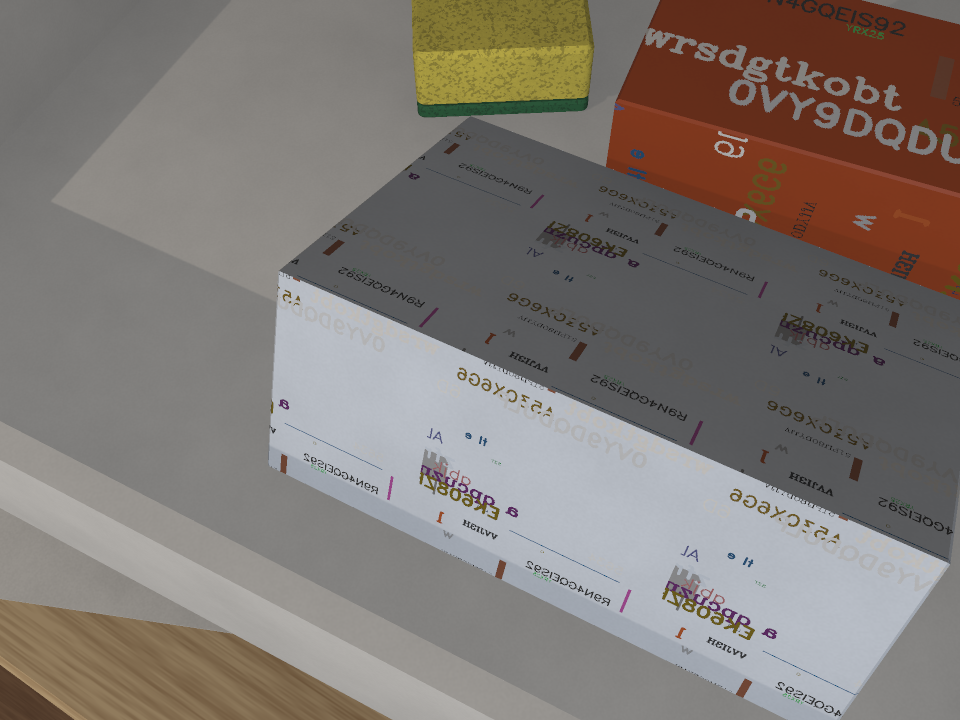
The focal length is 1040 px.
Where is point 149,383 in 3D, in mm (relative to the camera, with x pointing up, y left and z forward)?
(-8, 109, 341)

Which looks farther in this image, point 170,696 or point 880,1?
point 880,1

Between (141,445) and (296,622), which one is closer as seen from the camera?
(296,622)

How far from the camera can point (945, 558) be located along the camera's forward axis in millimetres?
206

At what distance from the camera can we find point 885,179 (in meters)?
0.281

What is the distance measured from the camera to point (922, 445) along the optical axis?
23.2 cm

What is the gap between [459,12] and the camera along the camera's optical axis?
1.249 ft

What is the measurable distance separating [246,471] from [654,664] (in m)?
0.137

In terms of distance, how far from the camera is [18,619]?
0.306 m

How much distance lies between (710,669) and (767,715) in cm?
5.0

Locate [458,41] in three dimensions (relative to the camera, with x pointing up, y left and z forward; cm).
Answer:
(11.5, 0.8, 37.3)

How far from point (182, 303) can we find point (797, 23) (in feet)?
0.716

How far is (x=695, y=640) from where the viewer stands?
24.7 cm

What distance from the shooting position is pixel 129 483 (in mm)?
324

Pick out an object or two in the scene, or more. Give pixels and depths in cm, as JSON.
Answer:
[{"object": "box", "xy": [631, 411], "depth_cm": 22.4}]

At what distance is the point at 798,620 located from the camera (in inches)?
9.04

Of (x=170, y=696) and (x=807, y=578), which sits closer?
(x=807, y=578)

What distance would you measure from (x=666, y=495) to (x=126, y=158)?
0.260 metres
